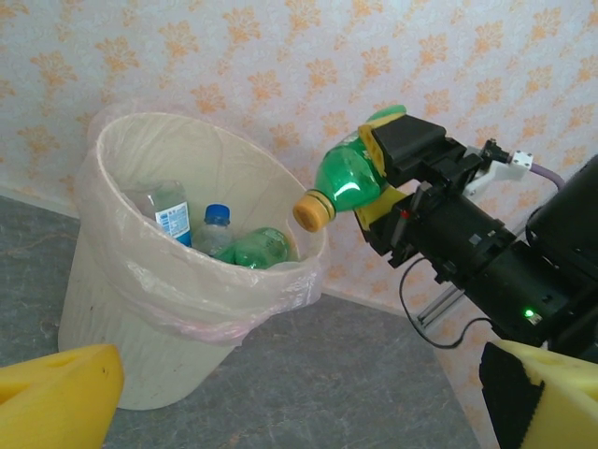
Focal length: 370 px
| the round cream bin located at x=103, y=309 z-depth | 36 cm. |
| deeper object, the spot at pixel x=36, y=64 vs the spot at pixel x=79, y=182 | The spot at pixel x=36, y=64. |
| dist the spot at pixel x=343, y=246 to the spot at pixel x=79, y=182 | 61 cm. |
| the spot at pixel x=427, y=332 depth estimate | 104 cm. |
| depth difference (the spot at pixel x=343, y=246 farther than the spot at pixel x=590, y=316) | 63 cm. |
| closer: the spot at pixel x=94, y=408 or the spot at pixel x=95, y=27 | The spot at pixel x=94, y=408. |
